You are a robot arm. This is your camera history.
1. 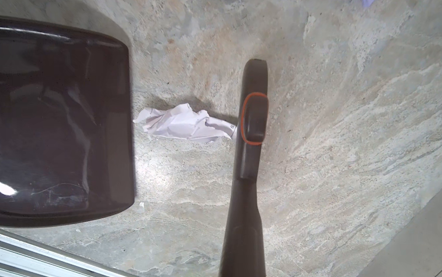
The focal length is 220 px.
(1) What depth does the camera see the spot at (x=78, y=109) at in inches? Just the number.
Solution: 9.0
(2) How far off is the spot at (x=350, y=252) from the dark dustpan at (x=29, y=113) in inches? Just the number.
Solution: 18.1
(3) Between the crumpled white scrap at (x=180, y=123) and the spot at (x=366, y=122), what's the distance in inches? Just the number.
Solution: 9.3
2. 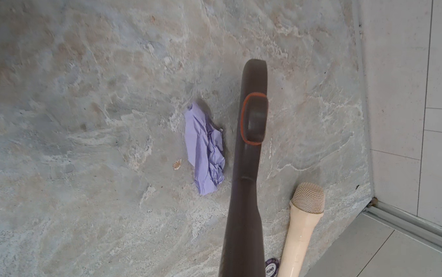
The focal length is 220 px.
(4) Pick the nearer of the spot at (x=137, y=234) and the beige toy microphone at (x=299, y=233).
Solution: spot at (x=137, y=234)
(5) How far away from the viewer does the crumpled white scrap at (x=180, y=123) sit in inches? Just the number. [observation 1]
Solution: 9.9
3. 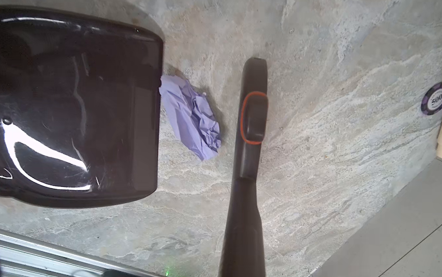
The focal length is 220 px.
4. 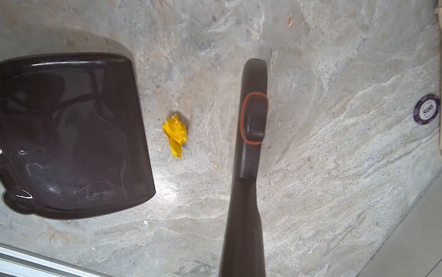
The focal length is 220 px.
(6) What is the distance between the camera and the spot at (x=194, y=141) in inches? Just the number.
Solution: 11.5
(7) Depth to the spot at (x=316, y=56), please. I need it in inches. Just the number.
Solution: 11.3
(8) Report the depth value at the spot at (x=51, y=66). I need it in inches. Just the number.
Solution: 9.3
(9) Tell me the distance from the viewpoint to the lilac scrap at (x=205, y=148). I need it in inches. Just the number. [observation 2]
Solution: 9.0
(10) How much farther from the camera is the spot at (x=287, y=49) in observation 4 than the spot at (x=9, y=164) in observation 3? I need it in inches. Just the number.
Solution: 2.5
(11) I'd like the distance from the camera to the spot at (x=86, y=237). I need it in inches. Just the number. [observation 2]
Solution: 8.1
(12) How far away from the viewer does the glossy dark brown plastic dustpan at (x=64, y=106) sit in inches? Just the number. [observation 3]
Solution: 8.4
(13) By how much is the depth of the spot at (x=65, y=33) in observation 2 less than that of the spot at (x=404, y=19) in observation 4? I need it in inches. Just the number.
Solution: 4.3
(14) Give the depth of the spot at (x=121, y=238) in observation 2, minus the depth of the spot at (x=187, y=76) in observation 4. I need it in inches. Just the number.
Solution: -2.2
